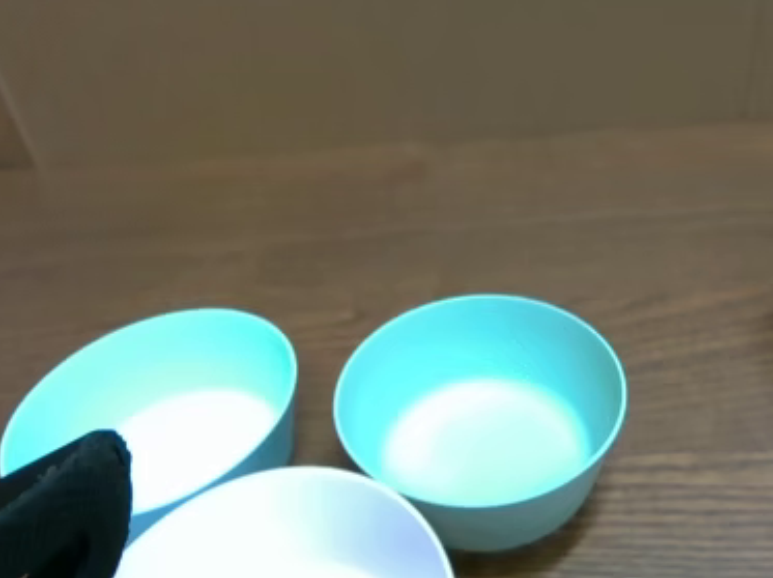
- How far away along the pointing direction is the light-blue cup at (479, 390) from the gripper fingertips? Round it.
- roughly 19 cm
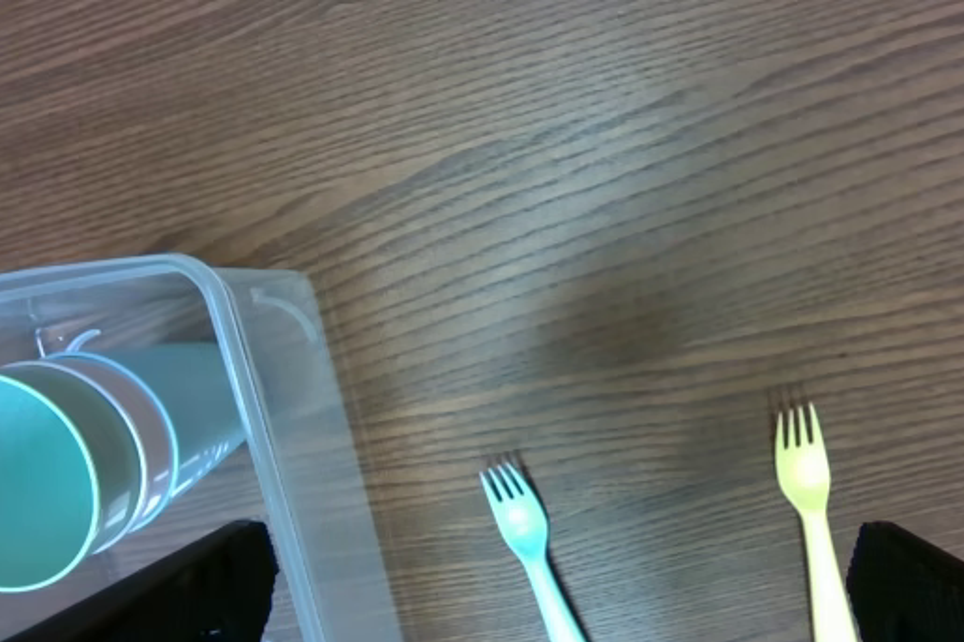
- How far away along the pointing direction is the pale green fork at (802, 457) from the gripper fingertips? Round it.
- roughly 18 cm
